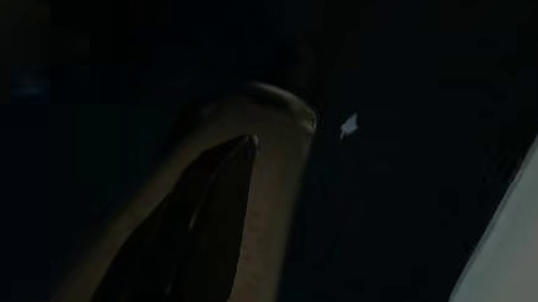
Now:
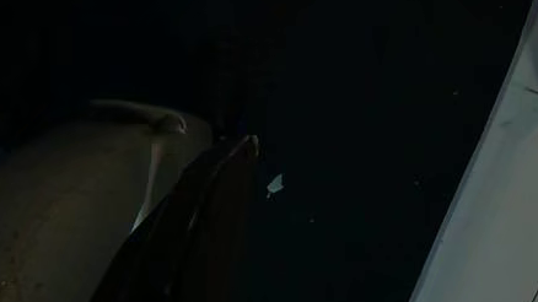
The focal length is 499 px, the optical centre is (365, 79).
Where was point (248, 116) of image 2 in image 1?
[333, 60]
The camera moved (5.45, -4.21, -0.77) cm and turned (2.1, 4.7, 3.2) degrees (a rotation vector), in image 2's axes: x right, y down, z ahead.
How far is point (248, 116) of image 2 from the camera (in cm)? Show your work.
Match in image 1: (333, 60)
Lens distortion: small
Without the rotation = (333, 60) rotated by (-2.1, -4.7, -3.2) degrees = (291, 81)
Disparity in x = 291 - 248 = 43 px
Pixels from centre = 291 - 365 = -74 px
Depth = (focal length * move right - pixels from centre * move ahead) / disparity = (499 * 5.45 - (-74) * (-0.77)) / 43 = (2719.55 - 56.98) / 43 = 2662.57 / 43 = 61.9 cm
